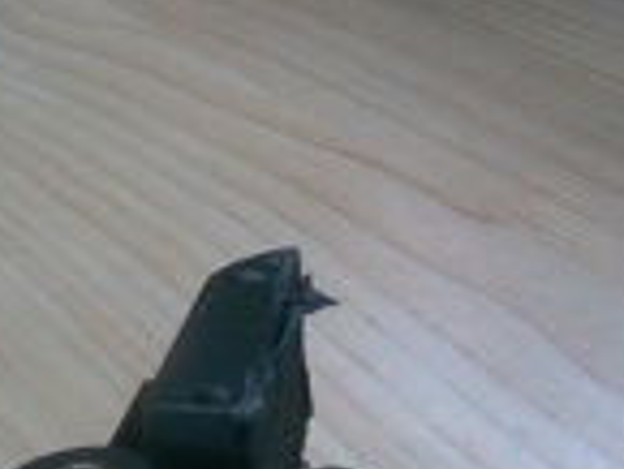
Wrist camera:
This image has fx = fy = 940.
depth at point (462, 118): 22.3 cm.
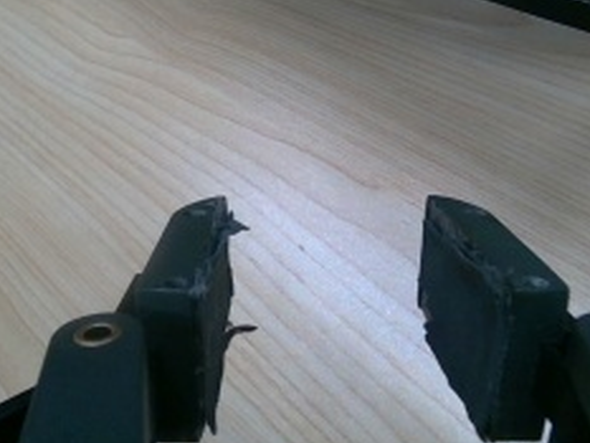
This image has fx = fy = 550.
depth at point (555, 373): 7.4 cm.
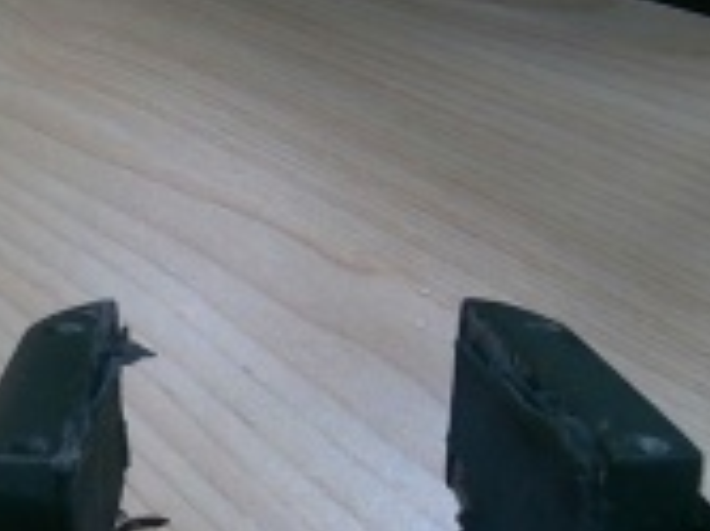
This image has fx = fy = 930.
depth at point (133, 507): 18.2 cm.
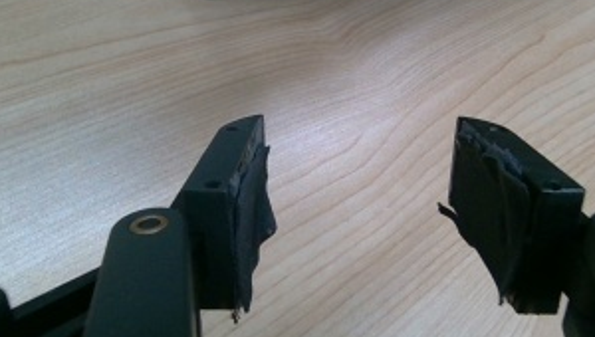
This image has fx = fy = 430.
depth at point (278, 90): 19.7 cm.
